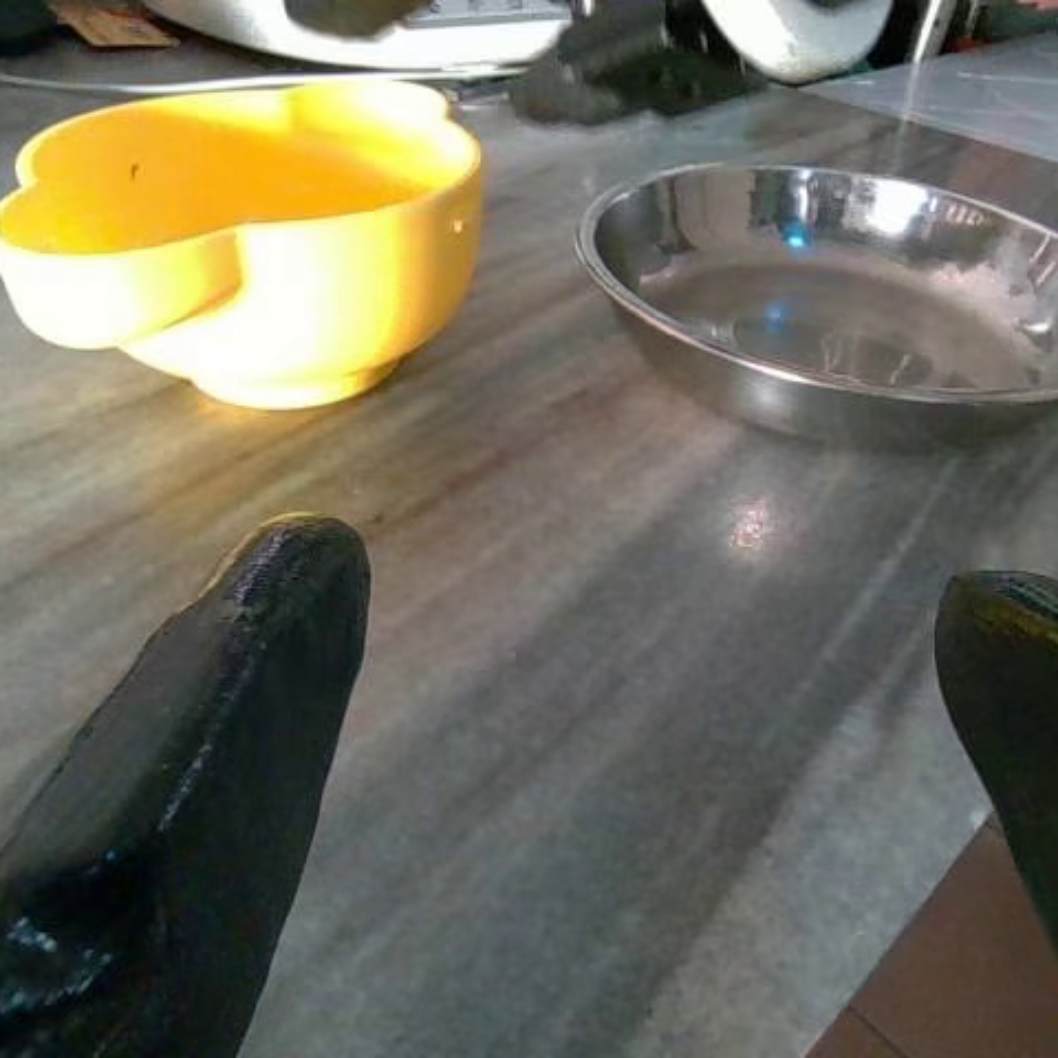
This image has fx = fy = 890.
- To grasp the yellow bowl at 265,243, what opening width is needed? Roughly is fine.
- 10 cm
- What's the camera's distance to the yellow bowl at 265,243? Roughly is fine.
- 19 cm
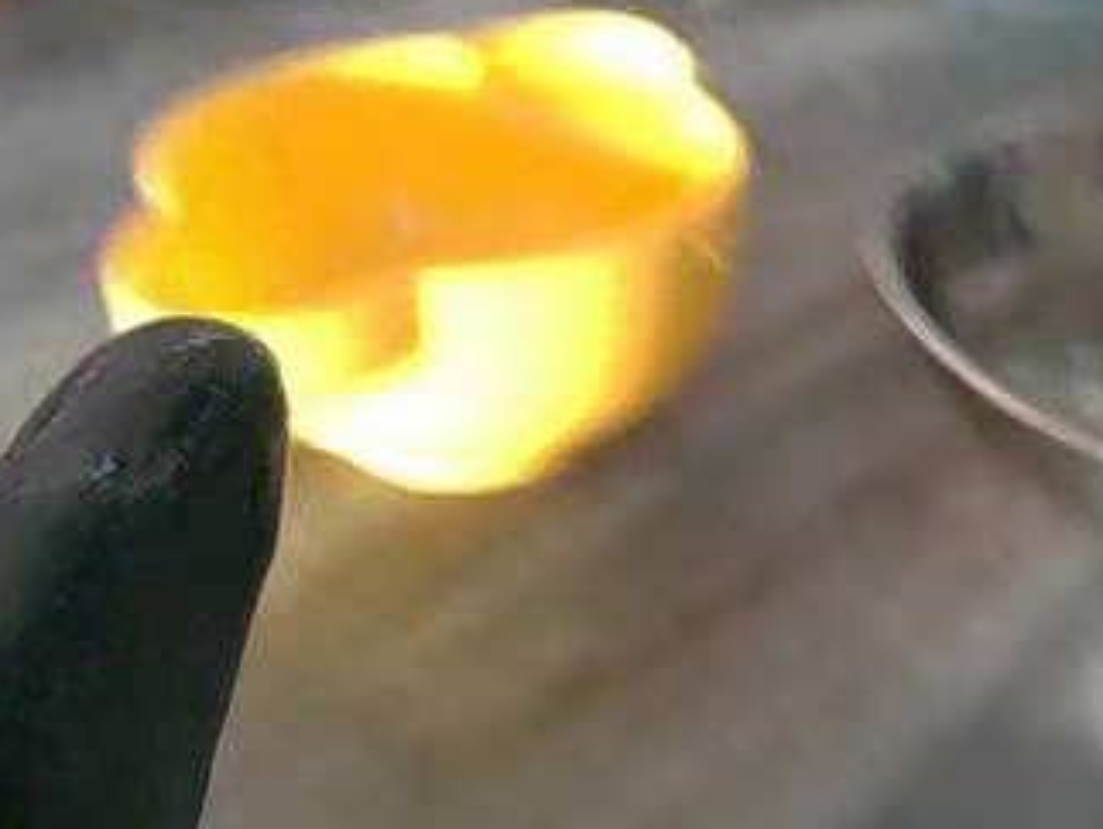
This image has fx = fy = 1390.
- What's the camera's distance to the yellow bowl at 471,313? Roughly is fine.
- 21 cm
